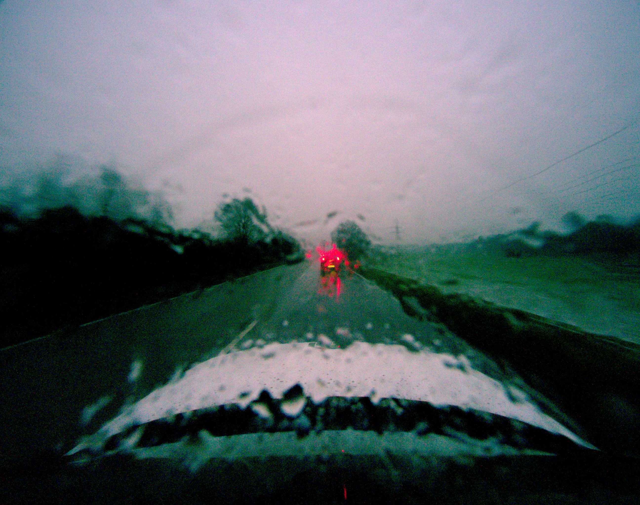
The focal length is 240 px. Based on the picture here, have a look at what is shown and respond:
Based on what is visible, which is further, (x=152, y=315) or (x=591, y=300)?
(x=591, y=300)

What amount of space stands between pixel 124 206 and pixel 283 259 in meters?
26.6

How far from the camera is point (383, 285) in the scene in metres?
11.0

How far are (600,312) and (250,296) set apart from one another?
2229 cm

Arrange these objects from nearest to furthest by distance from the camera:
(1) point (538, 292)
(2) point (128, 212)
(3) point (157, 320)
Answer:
(3) point (157, 320) < (2) point (128, 212) < (1) point (538, 292)

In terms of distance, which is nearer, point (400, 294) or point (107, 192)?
point (400, 294)

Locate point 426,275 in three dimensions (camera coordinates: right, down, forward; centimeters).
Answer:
(1772, 423, 4150)

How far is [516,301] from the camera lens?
1989 centimetres

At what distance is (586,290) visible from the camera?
24241mm

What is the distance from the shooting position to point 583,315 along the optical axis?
50.0 ft

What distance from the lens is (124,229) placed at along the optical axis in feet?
46.9

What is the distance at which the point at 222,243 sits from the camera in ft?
90.6

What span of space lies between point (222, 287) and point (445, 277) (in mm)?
35310

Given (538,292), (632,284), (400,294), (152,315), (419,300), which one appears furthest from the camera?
(632,284)

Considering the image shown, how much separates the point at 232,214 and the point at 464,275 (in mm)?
39244

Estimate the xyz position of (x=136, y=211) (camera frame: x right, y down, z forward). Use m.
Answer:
(-11.07, -2.33, 14.12)

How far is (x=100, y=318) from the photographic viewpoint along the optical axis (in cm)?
592

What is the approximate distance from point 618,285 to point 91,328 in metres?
43.7

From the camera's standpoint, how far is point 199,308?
673 centimetres

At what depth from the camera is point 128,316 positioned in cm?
603

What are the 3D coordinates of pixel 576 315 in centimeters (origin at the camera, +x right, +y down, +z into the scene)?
(1623, 408, 1541)

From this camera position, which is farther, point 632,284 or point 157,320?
point 632,284

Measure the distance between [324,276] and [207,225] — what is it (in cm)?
2029
